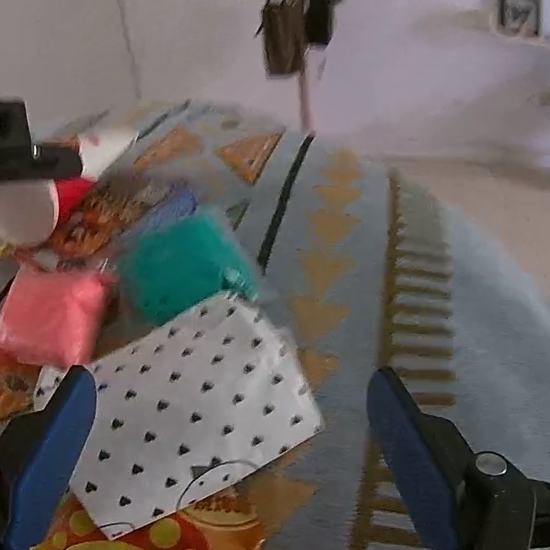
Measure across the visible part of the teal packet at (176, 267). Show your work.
Real span ≈ 5.2 cm
Opposite edges: (121, 282), (243, 251)
Span in pixels = √((243 − 121)² + (282 − 251)²) = 126 px
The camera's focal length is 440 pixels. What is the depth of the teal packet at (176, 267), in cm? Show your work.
Depth = focal length × real span / span in pixels = 440 × 5.2 / 126 = 18.2 cm
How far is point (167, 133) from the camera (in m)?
0.321
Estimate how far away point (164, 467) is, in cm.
12.1
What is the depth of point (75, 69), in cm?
168.1
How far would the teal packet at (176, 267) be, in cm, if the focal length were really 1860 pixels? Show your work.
Depth = focal length × real span / span in pixels = 1860 × 5.2 / 126 = 76.8 cm
